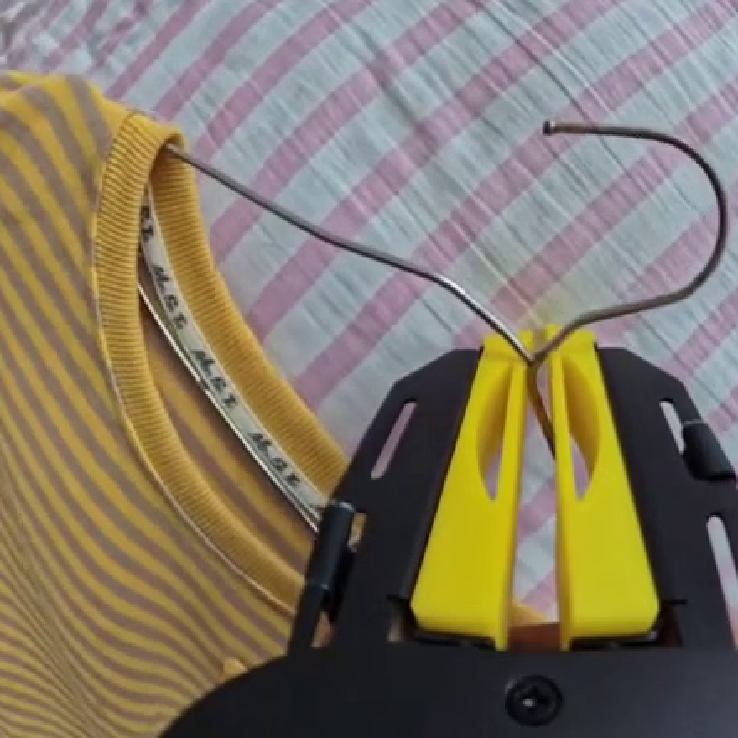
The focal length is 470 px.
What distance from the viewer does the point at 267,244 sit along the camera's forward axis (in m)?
0.184

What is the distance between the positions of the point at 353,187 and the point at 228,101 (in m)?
0.070

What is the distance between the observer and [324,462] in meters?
0.187

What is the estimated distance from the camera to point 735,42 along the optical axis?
12.4 centimetres

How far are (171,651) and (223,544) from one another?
8.9 cm

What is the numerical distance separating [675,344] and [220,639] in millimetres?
254

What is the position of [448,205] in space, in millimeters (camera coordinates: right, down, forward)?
(27, -60, 165)

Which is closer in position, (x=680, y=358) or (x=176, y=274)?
(x=680, y=358)

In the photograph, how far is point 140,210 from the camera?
0.599 ft

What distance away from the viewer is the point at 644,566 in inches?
2.26

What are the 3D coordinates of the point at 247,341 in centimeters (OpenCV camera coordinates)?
(-4.8, -1.0, 18.8)

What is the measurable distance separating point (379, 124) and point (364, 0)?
58mm

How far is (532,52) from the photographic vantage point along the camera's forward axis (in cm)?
14.8

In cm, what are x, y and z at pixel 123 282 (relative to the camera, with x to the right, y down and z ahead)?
(-10.4, -3.3, 18.8)

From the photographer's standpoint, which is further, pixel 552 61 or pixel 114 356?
pixel 114 356

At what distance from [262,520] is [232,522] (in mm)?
15

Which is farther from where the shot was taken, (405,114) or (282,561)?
(282,561)

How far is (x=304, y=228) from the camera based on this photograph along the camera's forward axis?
179mm

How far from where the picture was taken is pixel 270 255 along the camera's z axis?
184mm

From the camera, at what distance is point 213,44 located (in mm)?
179

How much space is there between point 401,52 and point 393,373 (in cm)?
12.5
